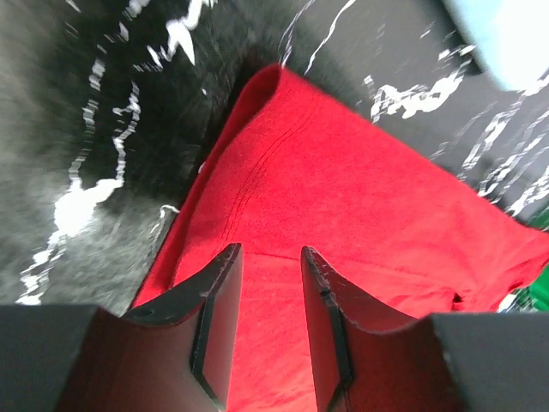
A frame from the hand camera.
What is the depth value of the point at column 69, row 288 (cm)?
14.2 centimetres
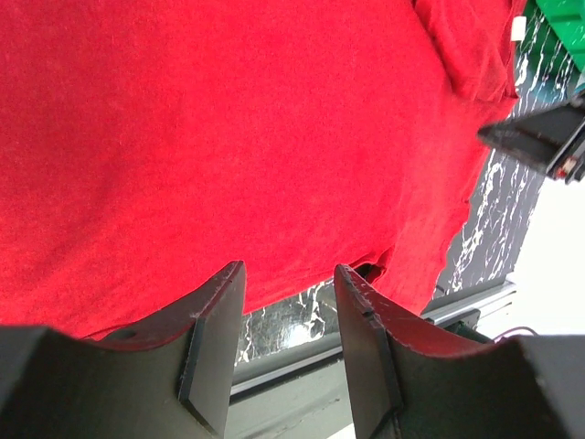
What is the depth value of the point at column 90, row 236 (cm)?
20.9 centimetres
